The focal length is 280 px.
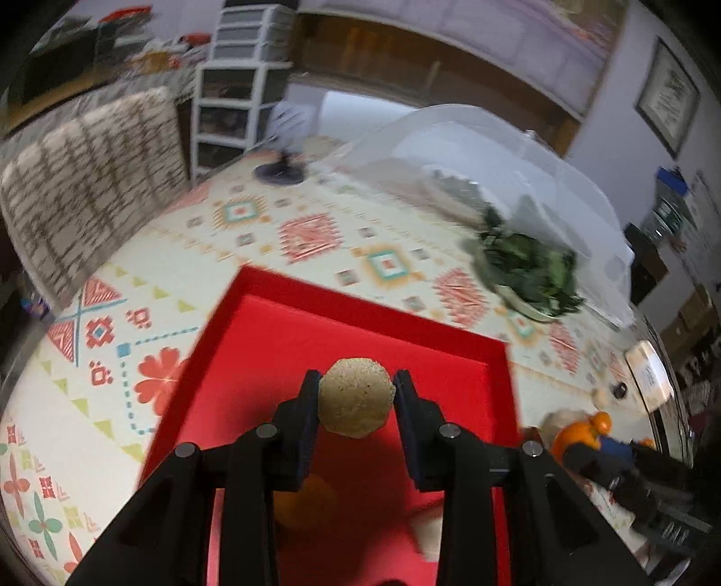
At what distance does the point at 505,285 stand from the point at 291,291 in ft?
0.833

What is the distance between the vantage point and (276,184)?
0.353 metres

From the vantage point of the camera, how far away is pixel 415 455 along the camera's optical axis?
76 millimetres

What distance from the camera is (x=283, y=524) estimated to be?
0.108 m

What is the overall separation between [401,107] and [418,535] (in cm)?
94.0

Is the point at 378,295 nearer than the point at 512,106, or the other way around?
the point at 378,295

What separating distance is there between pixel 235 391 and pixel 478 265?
0.337 metres

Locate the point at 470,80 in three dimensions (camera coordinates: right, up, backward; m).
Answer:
(0.556, 1.116, -0.953)

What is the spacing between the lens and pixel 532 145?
0.381 m

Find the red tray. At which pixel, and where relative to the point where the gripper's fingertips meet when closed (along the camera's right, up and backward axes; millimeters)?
[289, 325], offset (-54, 19, -81)

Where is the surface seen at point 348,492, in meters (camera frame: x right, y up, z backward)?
(-0.006, -0.117, -0.144)

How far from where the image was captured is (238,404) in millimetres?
161

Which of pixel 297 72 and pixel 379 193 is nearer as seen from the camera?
pixel 379 193

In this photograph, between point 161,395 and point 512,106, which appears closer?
point 161,395

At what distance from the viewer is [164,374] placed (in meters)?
0.157

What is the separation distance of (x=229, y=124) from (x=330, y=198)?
3.781ft

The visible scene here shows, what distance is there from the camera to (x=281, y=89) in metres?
1.043

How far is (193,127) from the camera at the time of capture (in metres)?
1.020
